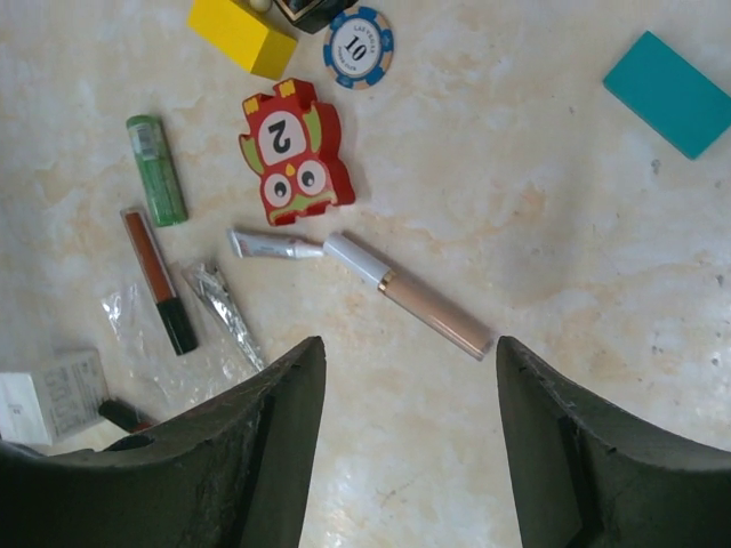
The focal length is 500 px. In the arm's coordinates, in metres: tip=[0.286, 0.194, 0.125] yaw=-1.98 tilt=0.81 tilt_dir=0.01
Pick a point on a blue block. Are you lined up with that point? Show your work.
Blue block: at (674, 97)
Where the gripper would land, going straight down: (499, 290)
Gap right in the image ≈ 0.073 m
Gap up in the image ≈ 0.086 m
Image right, in the arm's axes = (cos(yaw), sin(yaw)) = (cos(-1.98), sin(-1.98)) = (-0.398, -0.917)
Image up, in the arm's axes = (-sin(yaw), cos(yaw)) = (0.917, -0.398)
Move = gap right × image right + gap up × image up = 0.073 × (-0.398, -0.917) + 0.086 × (0.917, -0.398) = (0.050, -0.101) m
New position = tip + move = (0.286, 0.194) + (0.050, -0.101) = (0.336, 0.093) m
Length of the move = √(0.050² + (-0.101)²) = 0.113 m
Lined up (within 0.02 m)? 0.113 ≥ 0.02, so no
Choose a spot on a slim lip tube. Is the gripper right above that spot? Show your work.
Slim lip tube: at (169, 305)
Where the gripper would land, going straight down: (499, 290)
Gap right in the image ≈ -0.221 m
Gap up in the image ≈ -0.025 m
Image right, in the arm's axes = (cos(yaw), sin(yaw)) = (cos(-1.98), sin(-1.98)) = (-0.398, -0.917)
Image up, in the arm's axes = (-sin(yaw), cos(yaw)) = (0.917, -0.398)
Move = gap right × image right + gap up × image up = -0.221 × (-0.398, -0.917) + (-0.025) × (0.917, -0.398) = (0.065, 0.213) m
New position = tip + move = (0.286, 0.194) + (0.065, 0.213) = (0.351, 0.407) m
Length of the move = √(0.065² + 0.213²) = 0.223 m
Lined up (within 0.02 m)? 0.223 ≥ 0.02, so no
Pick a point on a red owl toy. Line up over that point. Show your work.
Red owl toy: at (290, 143)
Where the gripper would land, going straight down: (499, 290)
Gap right in the image ≈ -0.108 m
Gap up in the image ≈ 0.074 m
Image right, in the arm's axes = (cos(yaw), sin(yaw)) = (cos(-1.98), sin(-1.98)) = (-0.398, -0.917)
Image up, in the arm's axes = (-sin(yaw), cos(yaw)) = (0.917, -0.398)
Move = gap right × image right + gap up × image up = -0.108 × (-0.398, -0.917) + 0.074 × (0.917, -0.398) = (0.111, 0.070) m
New position = tip + move = (0.286, 0.194) + (0.111, 0.070) = (0.397, 0.264) m
Length of the move = √(0.111² + 0.070²) = 0.131 m
Lined up before moving (within 0.02 m)? 0.131 ≥ 0.02, so no
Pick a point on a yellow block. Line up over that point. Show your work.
Yellow block: at (230, 25)
Where the gripper would land, going straight down: (499, 290)
Gap right in the image ≈ -0.137 m
Gap up in the image ≈ 0.132 m
Image right, in the arm's axes = (cos(yaw), sin(yaw)) = (cos(-1.98), sin(-1.98)) = (-0.398, -0.917)
Image up, in the arm's axes = (-sin(yaw), cos(yaw)) = (0.917, -0.398)
Move = gap right × image right + gap up × image up = -0.137 × (-0.398, -0.917) + 0.132 × (0.917, -0.398) = (0.176, 0.073) m
New position = tip + move = (0.286, 0.194) + (0.176, 0.073) = (0.462, 0.267) m
Length of the move = √(0.176² + 0.073²) = 0.191 m
Lined up before moving (within 0.02 m)? 0.191 ≥ 0.02, so no
